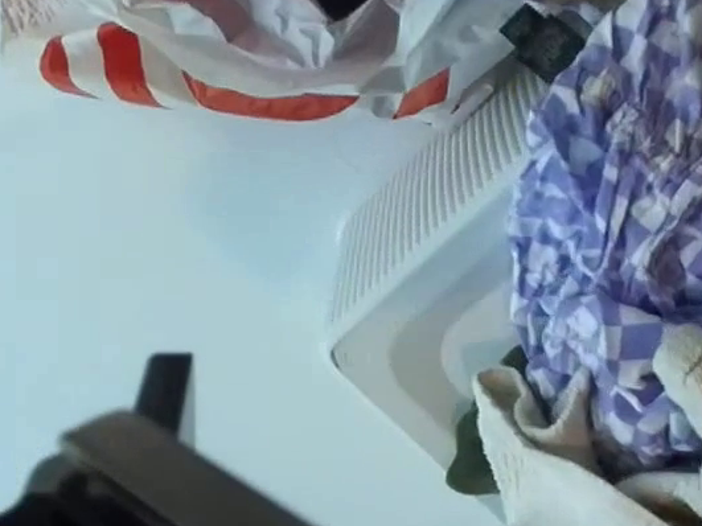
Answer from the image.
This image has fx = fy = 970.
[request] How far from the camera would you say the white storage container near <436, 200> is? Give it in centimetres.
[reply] 52.3
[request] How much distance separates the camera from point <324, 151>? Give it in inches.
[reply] 24.8
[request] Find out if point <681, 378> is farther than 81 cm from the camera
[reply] No
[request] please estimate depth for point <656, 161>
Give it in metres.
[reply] 0.405
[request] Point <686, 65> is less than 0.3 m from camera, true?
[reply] No
